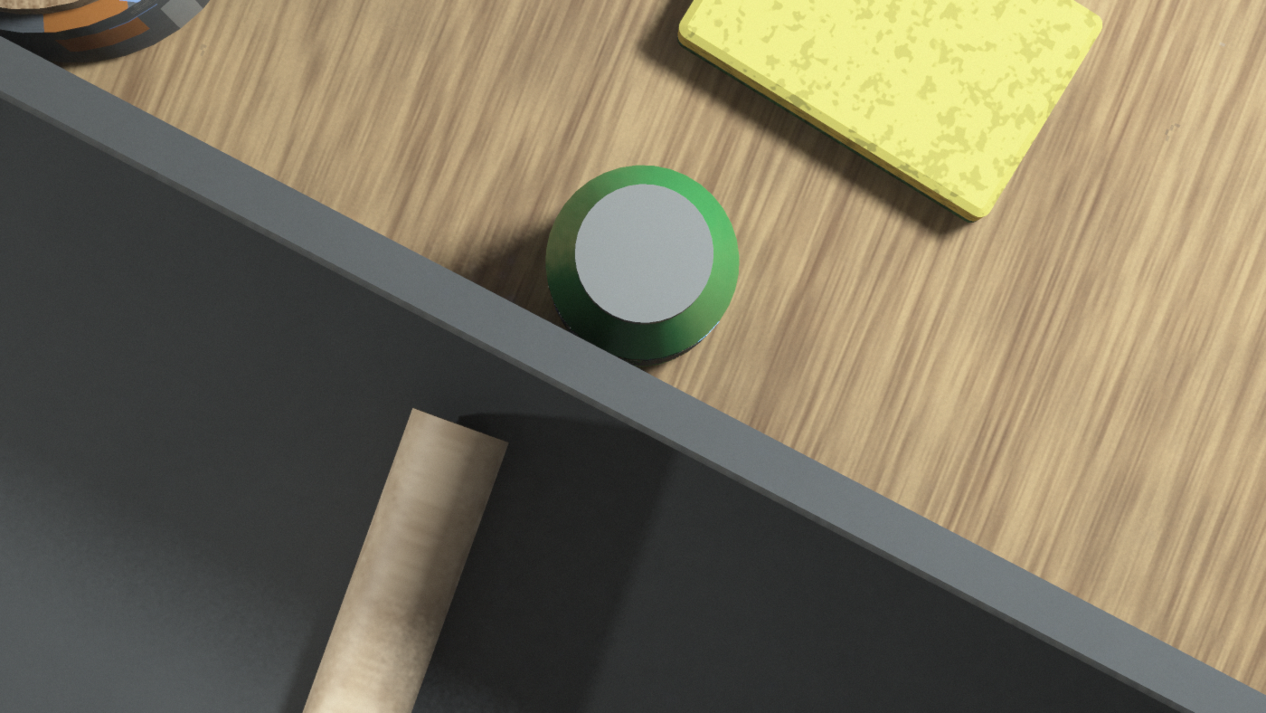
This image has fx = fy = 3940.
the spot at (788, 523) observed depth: 98 cm.
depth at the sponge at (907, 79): 96 cm.
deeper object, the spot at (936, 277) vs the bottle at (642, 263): The spot at (936, 277).
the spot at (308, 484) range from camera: 98 cm.
